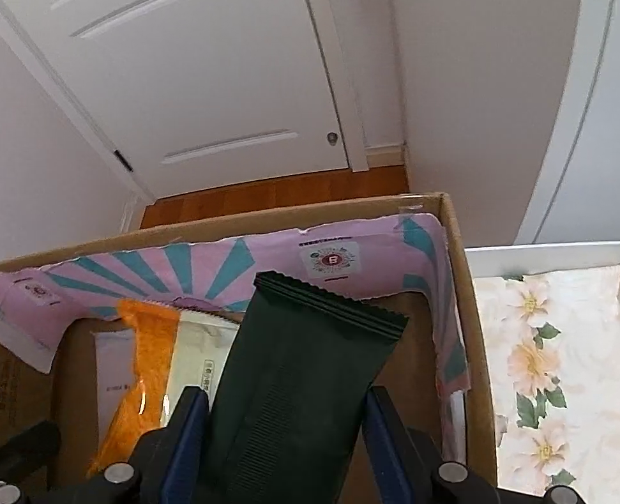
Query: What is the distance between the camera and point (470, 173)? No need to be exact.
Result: roughly 404 mm
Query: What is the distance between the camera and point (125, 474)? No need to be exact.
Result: roughly 67 mm
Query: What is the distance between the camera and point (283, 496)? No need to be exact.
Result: roughly 93 mm
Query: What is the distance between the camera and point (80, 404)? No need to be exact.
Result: roughly 246 mm
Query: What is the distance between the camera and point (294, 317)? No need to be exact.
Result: roughly 119 mm
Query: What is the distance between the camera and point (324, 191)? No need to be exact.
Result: roughly 1309 mm
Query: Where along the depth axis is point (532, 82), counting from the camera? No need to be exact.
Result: roughly 191 mm
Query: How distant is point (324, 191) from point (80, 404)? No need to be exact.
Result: roughly 1131 mm
